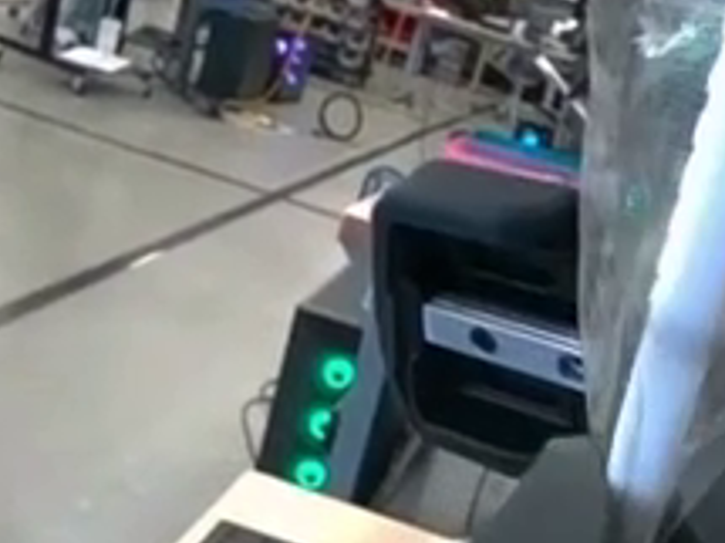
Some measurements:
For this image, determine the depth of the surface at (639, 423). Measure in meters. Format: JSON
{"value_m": 0.087}
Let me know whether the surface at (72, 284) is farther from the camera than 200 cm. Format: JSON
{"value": true}
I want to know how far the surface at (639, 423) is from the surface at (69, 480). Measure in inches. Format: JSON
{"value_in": 95.5}
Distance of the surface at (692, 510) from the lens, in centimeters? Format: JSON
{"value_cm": 8.4}
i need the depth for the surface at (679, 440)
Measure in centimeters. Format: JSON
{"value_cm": 8.6}
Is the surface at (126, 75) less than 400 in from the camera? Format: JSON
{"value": true}
